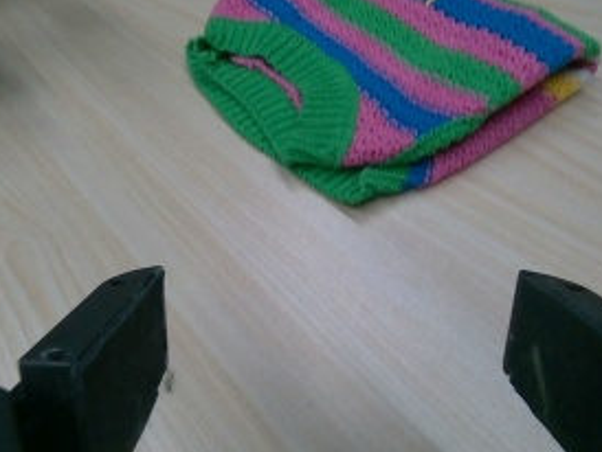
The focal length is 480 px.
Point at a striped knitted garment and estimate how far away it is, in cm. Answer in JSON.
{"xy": [376, 88], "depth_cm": 20.0}
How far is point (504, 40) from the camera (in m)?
0.19
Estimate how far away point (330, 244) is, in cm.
17.6
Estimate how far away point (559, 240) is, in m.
0.16
